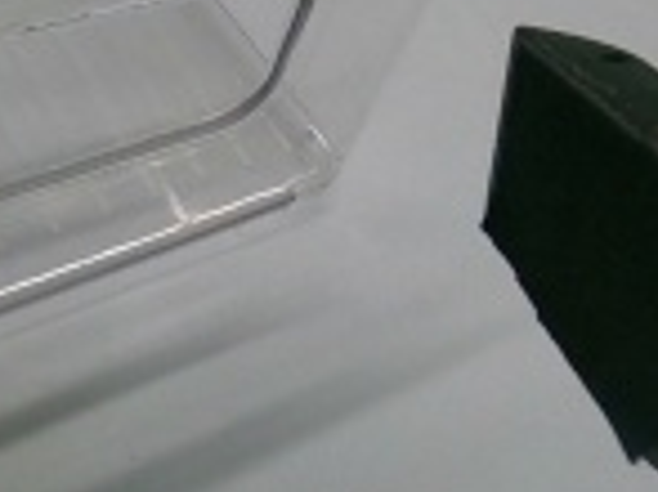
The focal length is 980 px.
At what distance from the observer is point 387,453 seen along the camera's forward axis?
16.9 cm

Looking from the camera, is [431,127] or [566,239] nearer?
[566,239]

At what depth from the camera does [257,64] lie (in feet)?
0.688

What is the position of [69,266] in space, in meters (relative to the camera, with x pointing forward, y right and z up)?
(0.167, -0.046, -0.004)

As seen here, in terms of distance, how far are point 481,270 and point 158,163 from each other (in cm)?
6.7

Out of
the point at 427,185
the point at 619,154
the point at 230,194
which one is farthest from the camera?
the point at 427,185

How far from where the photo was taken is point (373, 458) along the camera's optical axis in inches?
6.61

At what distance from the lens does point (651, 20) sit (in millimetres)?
267

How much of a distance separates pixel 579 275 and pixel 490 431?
8.5 cm

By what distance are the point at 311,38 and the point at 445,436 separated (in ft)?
0.242

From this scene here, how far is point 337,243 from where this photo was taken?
0.191 m

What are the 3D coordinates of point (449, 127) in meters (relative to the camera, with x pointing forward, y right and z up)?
(0.219, 0.026, 0.027)

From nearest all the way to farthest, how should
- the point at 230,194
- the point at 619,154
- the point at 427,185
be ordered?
the point at 619,154 → the point at 230,194 → the point at 427,185

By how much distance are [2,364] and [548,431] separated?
96 millimetres

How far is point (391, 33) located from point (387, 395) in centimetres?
6.3

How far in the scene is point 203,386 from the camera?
6.47 inches

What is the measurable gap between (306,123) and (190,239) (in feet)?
0.102

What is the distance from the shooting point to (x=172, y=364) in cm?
16.5

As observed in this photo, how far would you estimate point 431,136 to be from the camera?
0.216 metres

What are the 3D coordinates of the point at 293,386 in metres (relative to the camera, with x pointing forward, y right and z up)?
(0.170, -0.007, -0.024)

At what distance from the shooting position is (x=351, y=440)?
168 millimetres

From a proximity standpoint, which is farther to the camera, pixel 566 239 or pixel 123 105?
pixel 123 105
